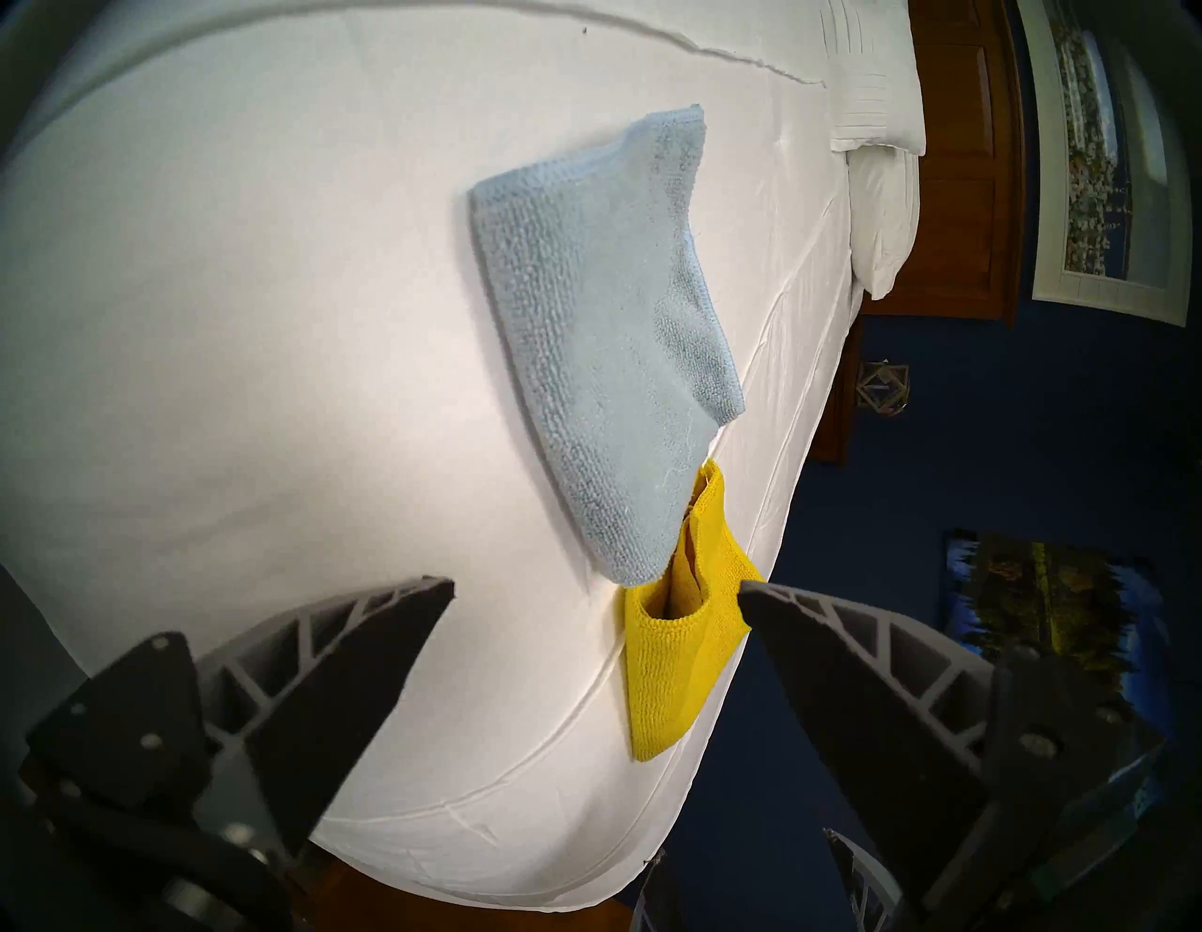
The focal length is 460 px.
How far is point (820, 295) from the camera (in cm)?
77.3
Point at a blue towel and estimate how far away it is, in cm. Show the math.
Location: (620, 354)
Opposite edges: (583, 152), (676, 539)
Apparent size = sqrt((676 - 583)**2 + (539 - 152)**2) = 398 px
True size ~ 14.7 cm
Depth = focal length * true size / apparent size = 460 * 14.7 / 398 = 17.0 cm
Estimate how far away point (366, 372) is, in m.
0.098
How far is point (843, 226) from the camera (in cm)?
95.5
